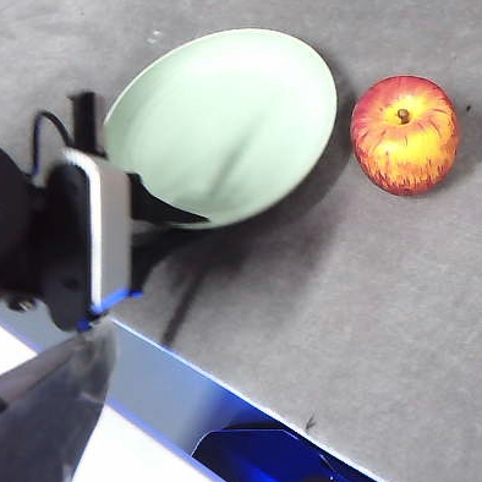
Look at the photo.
The side-to-side move that centers the gripper on the plate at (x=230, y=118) is 6.6 cm to the left.
The side-to-side move that centers the gripper on the apple is 5.9 cm to the right.
Along where the gripper points, the separation between its tips and the apple is 22.3 cm.
Projected onto the approach axis, the distance from the fingertips to the plate comes to 35.9 cm.
